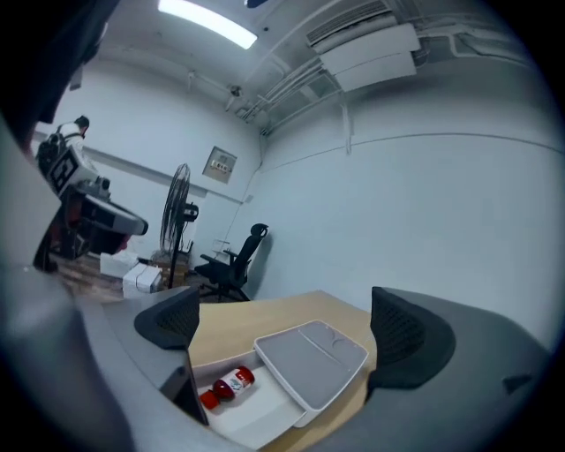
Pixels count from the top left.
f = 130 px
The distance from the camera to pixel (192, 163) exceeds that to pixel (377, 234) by 3 ft.
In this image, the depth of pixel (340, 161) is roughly 4 ft.
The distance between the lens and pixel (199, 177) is 6 ft.
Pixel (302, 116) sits 6 ft from the camera.
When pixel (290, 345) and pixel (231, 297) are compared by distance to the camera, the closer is pixel (290, 345).
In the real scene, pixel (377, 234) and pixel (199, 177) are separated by 8 ft, point to point.
